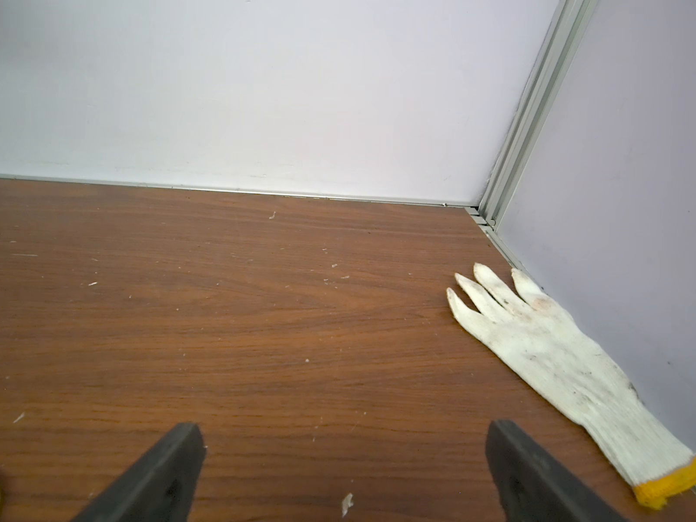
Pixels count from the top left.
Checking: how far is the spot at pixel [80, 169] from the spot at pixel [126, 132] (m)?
0.091 m
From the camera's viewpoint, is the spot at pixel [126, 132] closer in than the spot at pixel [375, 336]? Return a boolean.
false
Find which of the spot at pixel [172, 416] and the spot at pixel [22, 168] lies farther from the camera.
the spot at pixel [22, 168]
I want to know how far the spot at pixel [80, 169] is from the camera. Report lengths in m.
0.400 m
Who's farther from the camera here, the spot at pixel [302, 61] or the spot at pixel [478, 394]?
the spot at pixel [302, 61]
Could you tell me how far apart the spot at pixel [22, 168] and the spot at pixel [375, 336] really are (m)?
0.536 m
